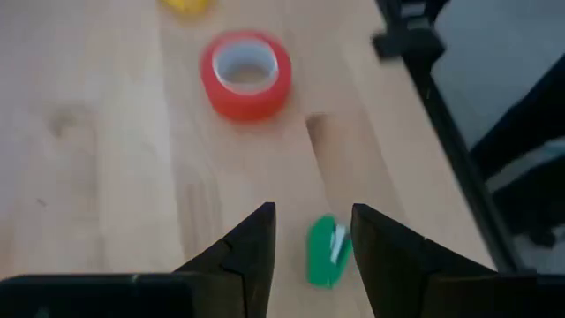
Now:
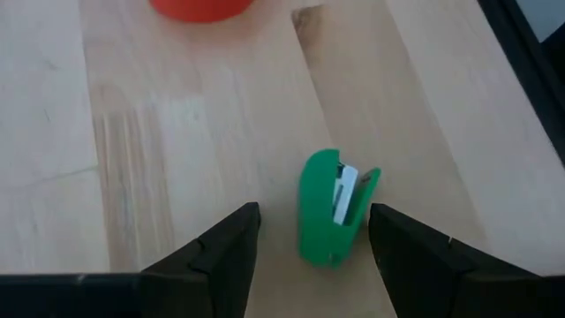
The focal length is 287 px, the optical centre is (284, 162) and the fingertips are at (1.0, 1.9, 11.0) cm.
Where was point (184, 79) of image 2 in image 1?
[233, 160]
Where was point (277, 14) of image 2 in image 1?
[296, 119]
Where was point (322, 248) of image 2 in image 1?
[323, 275]
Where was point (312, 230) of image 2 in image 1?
[316, 265]
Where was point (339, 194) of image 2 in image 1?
[334, 242]
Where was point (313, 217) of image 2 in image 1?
[317, 256]
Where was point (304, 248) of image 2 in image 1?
[310, 276]
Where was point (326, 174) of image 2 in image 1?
[326, 229]
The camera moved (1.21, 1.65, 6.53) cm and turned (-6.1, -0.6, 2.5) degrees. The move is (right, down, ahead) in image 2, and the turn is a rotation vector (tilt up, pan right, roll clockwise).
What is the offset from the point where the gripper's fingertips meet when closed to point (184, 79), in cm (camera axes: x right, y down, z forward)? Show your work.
In image 1: (233, 160)
Lens distortion: small
Corrected for the turn = (233, 160) rotated by (6.1, 0.6, -2.5) degrees = (235, 132)
Disparity in y = 132 - 79 = 53 px
Pixels from centre = 132 - 162 = -30 px
Depth = (focal length * move down - pixels from centre * move ahead) / disparity = (287 * 1.65 - (-30) * 6.53) / 53 = (473.55 - (-195.9)) / 53 = 669.45 / 53 = 12.6 cm
Right of the camera = (x - centre x) * depth / focal length = (184 - 284) * 12.6 / 287 = -4.4 cm
Down from the camera = (y - centre y) * depth / focal length = (79 - 162) * 12.6 / 287 = -3.6 cm
Offset = (right, down, depth) - fingertips = (-4.4, -3.6, 12.6) - (1.0, 1.9, 11.0) = (-5.4, -5.5, 1.6) cm
Would closing now pinch that exact spot? no
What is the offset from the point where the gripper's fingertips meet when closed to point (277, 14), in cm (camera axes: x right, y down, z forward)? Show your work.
In image 1: (296, 119)
Lens distortion: small
Corrected for the turn = (296, 119) rotated by (6.1, 0.6, -2.5) degrees = (297, 87)
Disparity in y = 87 - 14 = 73 px
Pixels from centre = 87 - 162 = -75 px
Depth = (focal length * move down - pixels from centre * move ahead) / disparity = (287 * 1.65 - (-75) * 6.53) / 73 = (473.55 - (-489.75)) / 73 = 963.3 / 73 = 13.2 cm
Right of the camera = (x - centre x) * depth / focal length = (277 - 284) * 13.2 / 287 = -0.3 cm
Down from the camera = (y - centre y) * depth / focal length = (14 - 162) * 13.2 / 287 = -6.8 cm
Offset = (right, down, depth) - fingertips = (-0.3, -6.8, 13.2) - (1.0, 1.9, 11.0) = (-1.3, -8.7, 2.2) cm
Would closing now pinch that exact spot? no
